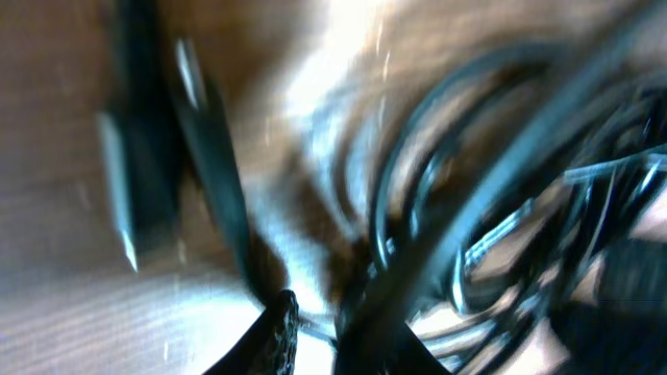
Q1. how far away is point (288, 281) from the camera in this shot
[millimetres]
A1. 94 mm

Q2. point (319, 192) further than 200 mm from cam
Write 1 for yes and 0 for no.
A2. 0

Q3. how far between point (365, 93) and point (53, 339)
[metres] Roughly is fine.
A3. 0.09 m

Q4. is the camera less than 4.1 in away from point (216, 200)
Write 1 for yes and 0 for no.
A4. 1

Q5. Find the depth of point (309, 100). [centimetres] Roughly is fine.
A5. 7 cm

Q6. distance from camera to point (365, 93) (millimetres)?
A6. 69 mm

